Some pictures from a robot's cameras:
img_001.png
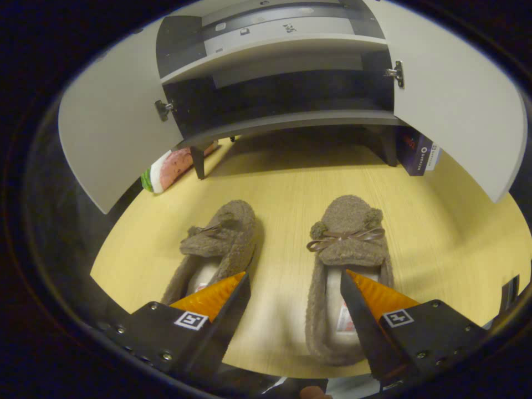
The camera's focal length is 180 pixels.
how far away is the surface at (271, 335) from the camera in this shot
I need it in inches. 6.0 in
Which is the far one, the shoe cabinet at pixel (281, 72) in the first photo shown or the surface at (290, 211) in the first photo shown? the shoe cabinet at pixel (281, 72) in the first photo shown
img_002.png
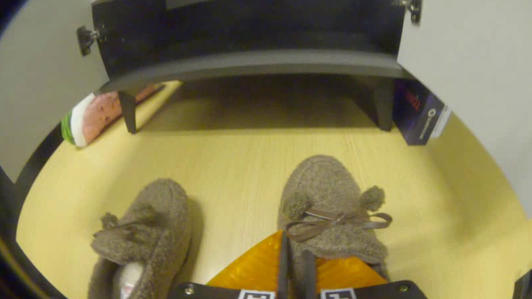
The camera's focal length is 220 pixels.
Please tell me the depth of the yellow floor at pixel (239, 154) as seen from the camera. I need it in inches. 11.9 in
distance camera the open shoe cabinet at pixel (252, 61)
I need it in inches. 9.7 in
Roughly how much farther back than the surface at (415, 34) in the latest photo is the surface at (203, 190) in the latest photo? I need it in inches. 4.0 in
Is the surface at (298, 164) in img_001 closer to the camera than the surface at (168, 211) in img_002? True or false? false
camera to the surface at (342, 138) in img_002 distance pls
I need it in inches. 12.0 in
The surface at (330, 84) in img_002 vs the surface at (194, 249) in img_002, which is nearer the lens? the surface at (194, 249) in img_002
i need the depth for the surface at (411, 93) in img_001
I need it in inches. 5.8 in
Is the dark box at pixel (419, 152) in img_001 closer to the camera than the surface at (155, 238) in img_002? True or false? false
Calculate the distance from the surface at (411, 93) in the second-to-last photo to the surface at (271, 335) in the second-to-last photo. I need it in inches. 16.4 in
